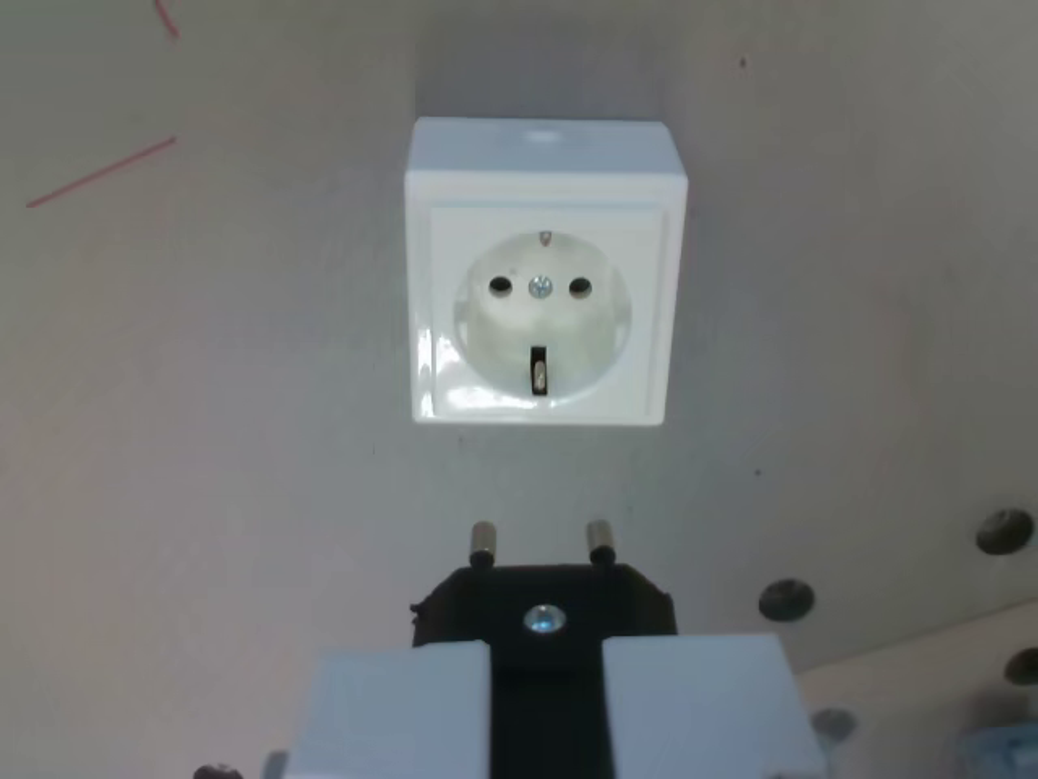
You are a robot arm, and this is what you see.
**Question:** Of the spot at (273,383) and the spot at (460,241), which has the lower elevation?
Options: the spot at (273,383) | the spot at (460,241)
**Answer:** the spot at (273,383)

